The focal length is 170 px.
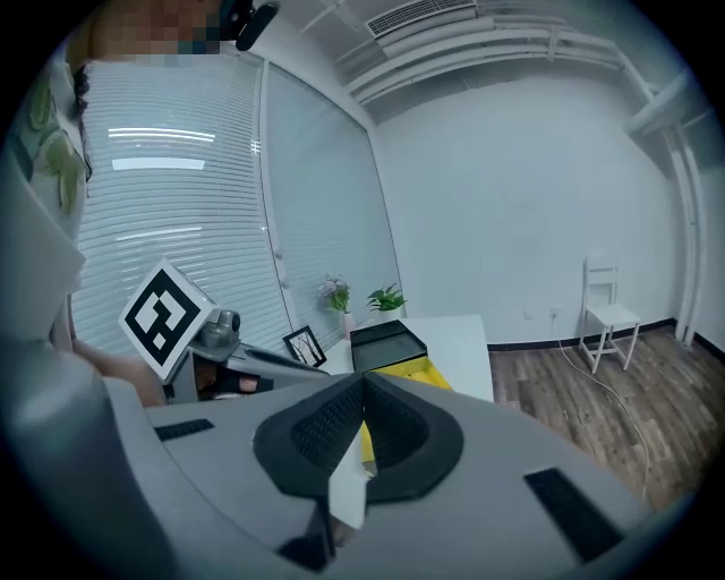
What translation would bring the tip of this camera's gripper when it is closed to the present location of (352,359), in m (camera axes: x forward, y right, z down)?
(0.386, -0.026, 0.161)

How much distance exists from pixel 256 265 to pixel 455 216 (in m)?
1.502

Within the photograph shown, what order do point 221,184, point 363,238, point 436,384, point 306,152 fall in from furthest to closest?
point 363,238, point 306,152, point 221,184, point 436,384

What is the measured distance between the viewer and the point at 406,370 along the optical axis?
0.441m

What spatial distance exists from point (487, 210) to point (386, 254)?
965 millimetres

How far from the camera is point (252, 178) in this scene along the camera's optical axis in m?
0.517

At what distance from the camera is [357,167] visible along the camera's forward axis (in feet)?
3.833

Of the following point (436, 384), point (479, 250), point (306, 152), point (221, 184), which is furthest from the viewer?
point (479, 250)

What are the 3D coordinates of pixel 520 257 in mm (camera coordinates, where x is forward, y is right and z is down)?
(1162, 1353, -267)

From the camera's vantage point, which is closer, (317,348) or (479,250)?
(317,348)

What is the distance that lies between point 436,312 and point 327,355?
3.893ft

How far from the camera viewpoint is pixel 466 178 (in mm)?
1206

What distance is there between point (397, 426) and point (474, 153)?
190.3 centimetres

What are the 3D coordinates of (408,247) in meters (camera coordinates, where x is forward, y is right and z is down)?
(1.503, 0.404, -0.373)

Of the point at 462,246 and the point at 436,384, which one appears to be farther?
the point at 462,246

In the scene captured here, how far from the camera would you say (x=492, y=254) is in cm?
126.0

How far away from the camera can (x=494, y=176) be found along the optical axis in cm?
110.4

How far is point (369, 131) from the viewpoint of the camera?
1404 mm

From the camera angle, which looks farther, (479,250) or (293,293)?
(479,250)

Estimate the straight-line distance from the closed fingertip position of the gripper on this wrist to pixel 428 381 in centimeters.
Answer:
39.0

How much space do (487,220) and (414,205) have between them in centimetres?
65.7

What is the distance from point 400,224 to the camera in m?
1.490

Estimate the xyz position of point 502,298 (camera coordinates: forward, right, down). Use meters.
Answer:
(1.294, 1.246, 0.089)

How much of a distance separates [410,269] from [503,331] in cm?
109.4

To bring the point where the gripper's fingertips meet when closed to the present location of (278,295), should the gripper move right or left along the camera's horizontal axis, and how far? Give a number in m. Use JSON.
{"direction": "left", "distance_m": 0.309}

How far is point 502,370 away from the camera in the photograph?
3.983 feet

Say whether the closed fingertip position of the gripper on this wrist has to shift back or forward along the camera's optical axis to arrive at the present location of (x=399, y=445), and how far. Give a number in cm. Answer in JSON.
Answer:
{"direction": "back", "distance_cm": 4.1}
